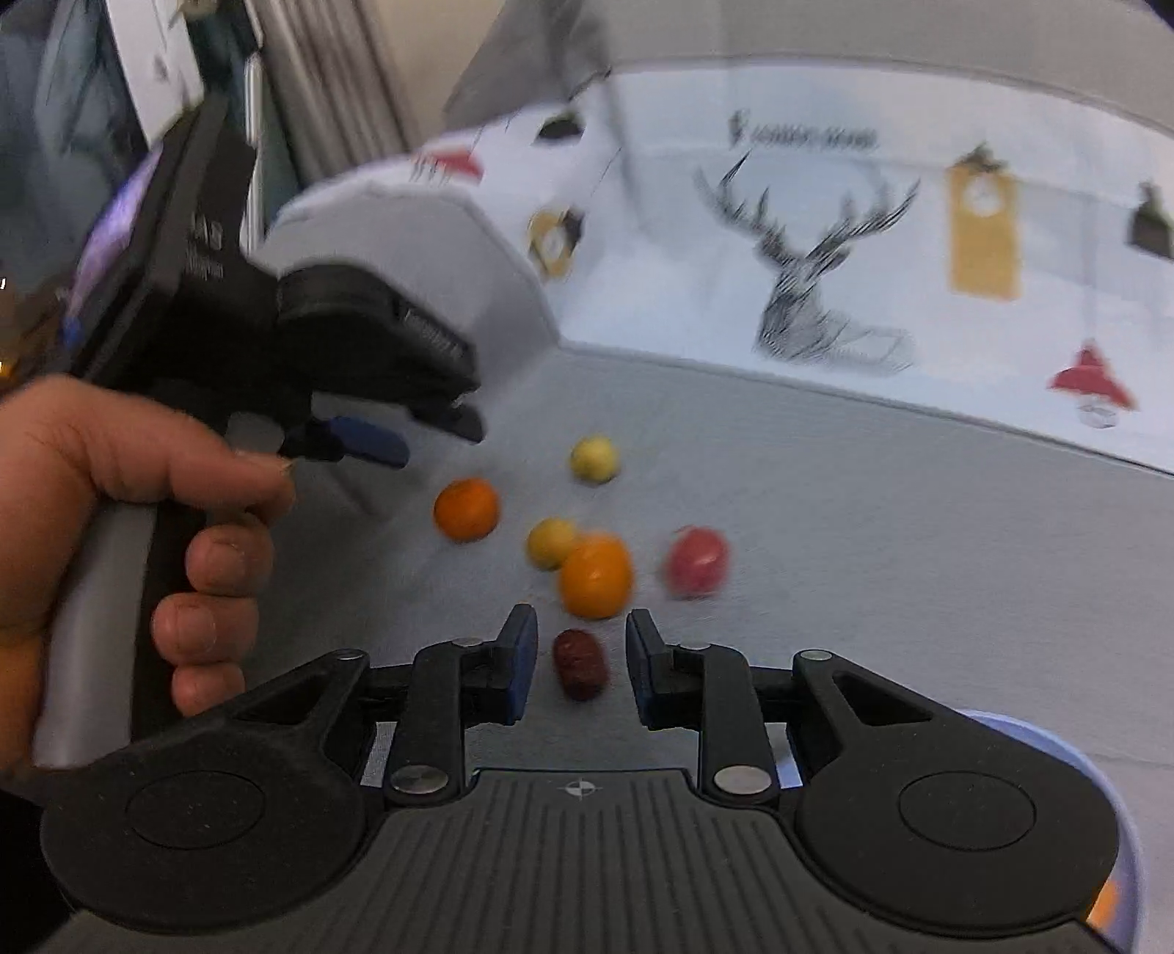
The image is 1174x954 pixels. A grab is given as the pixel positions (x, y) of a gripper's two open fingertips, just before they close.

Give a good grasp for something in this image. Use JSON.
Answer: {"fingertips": [[536, 670], [630, 660]]}

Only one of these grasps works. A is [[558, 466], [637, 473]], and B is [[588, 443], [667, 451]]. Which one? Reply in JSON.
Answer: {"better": "A", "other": "slips"}

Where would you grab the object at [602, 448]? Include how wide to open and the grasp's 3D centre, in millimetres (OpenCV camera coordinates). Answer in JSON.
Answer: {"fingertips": [[556, 481], [635, 460]], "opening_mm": 49, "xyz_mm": [10, -12, 327]}

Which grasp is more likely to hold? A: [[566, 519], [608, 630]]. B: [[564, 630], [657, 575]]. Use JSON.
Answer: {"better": "A", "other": "blocked"}

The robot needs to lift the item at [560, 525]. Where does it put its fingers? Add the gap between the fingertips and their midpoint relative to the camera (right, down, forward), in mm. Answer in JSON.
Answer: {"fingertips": [[521, 612], [655, 537]], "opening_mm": 78, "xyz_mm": [5, 42, 276]}

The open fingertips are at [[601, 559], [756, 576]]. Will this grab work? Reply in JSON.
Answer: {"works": false, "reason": "blocked"}

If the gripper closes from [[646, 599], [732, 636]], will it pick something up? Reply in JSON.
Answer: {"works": false, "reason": "slips"}

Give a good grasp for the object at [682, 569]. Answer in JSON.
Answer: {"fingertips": [[657, 556], [740, 588]]}

